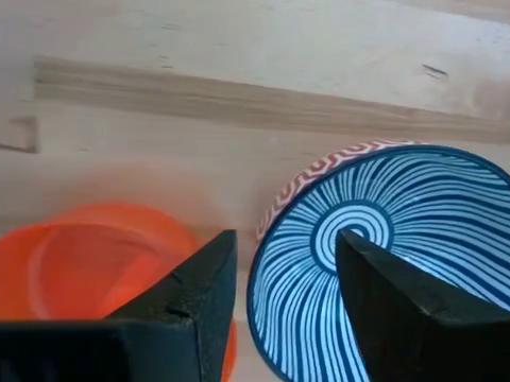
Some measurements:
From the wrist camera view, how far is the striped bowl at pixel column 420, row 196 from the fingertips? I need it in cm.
Approx. 8.7 centimetres.
